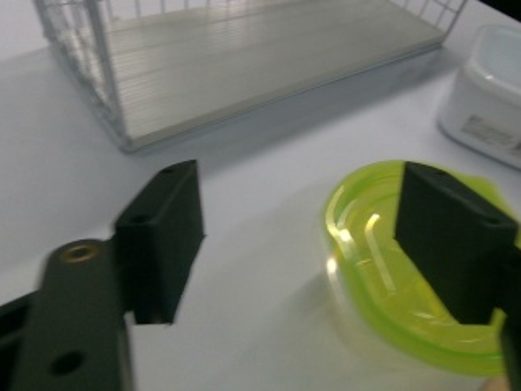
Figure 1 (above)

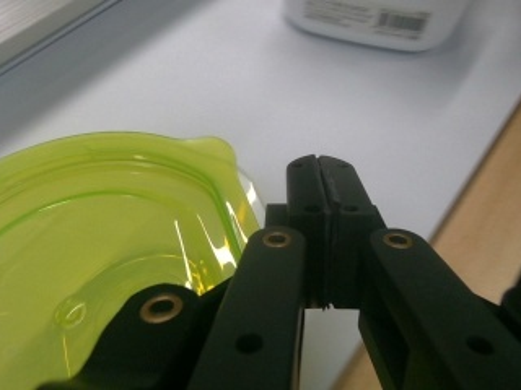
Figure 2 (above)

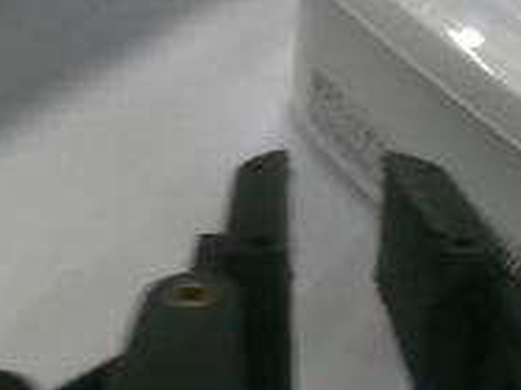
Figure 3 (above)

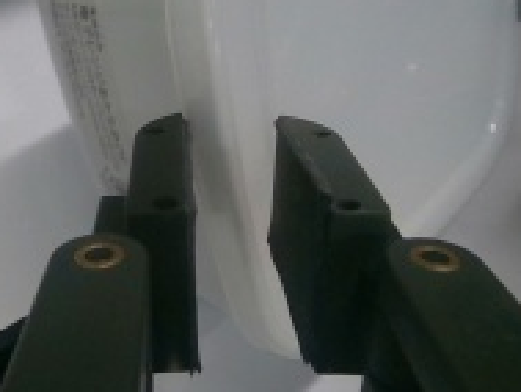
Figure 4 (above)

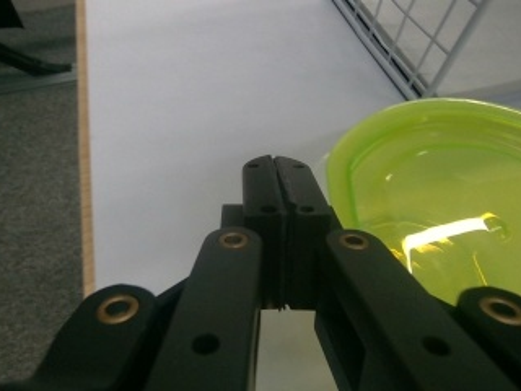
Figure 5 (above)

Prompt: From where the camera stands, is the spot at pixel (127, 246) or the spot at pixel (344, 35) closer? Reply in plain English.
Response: In the comparison between the spot at pixel (127, 246) and the spot at pixel (344, 35), the closer to the camera is the spot at pixel (127, 246).

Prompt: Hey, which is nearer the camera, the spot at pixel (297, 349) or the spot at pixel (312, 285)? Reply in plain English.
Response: Looking at the spot at pixel (297, 349) and the spot at pixel (312, 285), the camera sits closer to the spot at pixel (312, 285).

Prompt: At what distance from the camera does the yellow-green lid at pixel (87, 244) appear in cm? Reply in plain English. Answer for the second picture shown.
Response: The camera's distance to the yellow-green lid at pixel (87, 244) comes out to 15.4cm.

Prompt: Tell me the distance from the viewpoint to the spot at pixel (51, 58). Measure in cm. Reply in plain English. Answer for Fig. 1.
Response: By my estimate, the spot at pixel (51, 58) is 30.5cm from the camera.

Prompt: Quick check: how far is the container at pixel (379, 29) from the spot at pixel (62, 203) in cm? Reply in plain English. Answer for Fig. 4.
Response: Measured point to point, the container at pixel (379, 29) and the spot at pixel (62, 203) are 10.1cm apart.

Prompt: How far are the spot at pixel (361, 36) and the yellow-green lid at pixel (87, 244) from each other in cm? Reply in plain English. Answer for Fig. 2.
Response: The straight-line distance between the spot at pixel (361, 36) and the yellow-green lid at pixel (87, 244) is 17.7cm.

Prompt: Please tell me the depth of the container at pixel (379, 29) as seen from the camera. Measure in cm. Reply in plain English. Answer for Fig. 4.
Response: The camera's distance to the container at pixel (379, 29) comes out to 15.4cm.

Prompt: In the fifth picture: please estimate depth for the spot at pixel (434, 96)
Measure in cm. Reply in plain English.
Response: The estimated depth of the spot at pixel (434, 96) from the camera is 20.1cm.

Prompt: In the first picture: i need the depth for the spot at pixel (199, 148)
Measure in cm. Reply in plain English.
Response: The image puts the spot at pixel (199, 148) at a depth of 25.9cm.

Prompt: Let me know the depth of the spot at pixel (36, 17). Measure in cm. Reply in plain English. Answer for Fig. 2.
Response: From the lens, the spot at pixel (36, 17) is about 21.4cm away.

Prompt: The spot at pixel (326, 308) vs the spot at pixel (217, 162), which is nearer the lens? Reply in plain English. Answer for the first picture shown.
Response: Comparing the spot at pixel (326, 308) and the spot at pixel (217, 162), the smaller distance from the camera belongs to the spot at pixel (326, 308).

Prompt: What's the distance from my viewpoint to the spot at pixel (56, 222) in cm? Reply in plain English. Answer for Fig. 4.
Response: The spot at pixel (56, 222) lies at roughly 17.0cm from the camera.

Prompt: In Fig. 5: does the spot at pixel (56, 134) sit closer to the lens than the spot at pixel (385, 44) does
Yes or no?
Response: No

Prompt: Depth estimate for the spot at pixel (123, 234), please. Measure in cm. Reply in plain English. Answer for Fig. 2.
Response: The estimated depth of the spot at pixel (123, 234) from the camera is 15.6cm.

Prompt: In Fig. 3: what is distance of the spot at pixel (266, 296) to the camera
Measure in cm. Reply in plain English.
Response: The camera's distance to the spot at pixel (266, 296) comes out to 8.0cm.

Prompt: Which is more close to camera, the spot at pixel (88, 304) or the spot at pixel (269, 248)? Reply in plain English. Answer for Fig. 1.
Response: The nearer to the camera, of the spot at pixel (88, 304) and the spot at pixel (269, 248), is the spot at pixel (88, 304).

